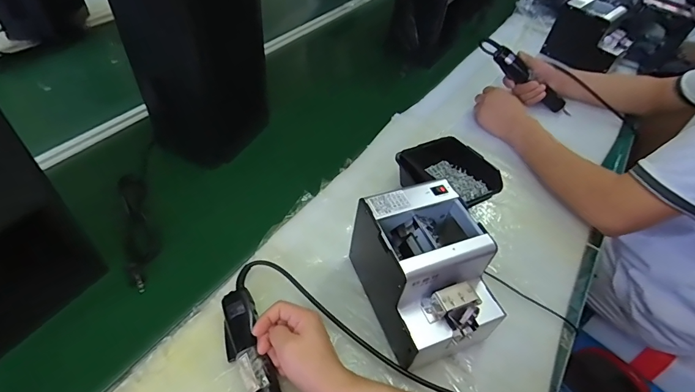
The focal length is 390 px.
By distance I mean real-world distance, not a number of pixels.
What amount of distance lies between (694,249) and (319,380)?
0.665 meters

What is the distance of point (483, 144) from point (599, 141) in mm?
304

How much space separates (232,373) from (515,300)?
400 mm

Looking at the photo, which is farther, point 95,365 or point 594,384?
point 594,384

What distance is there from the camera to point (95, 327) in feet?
1.833

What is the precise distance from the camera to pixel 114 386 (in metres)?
0.457

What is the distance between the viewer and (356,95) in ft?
3.014

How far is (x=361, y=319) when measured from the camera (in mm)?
531

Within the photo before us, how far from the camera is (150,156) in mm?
690

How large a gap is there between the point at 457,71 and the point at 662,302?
0.635 meters

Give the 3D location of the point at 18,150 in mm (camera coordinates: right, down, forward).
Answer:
(-331, -46, 394)

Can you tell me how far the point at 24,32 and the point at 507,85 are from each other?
1.161 metres

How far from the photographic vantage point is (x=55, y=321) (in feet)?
1.743

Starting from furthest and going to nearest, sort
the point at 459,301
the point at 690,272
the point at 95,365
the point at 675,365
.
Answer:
the point at 675,365, the point at 690,272, the point at 95,365, the point at 459,301

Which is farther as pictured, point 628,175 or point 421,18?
point 421,18

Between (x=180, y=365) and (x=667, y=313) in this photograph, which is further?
(x=667, y=313)

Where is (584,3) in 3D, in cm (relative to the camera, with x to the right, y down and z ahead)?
(63.3, -51.3, 104.4)

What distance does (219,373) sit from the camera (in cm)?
45.9

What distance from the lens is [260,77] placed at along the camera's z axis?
0.731 metres

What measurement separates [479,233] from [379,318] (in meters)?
0.174

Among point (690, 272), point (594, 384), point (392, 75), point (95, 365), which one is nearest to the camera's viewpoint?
point (95, 365)

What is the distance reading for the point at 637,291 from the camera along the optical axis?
0.757m

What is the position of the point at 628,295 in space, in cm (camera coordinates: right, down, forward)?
(55.3, 19.6, 77.0)
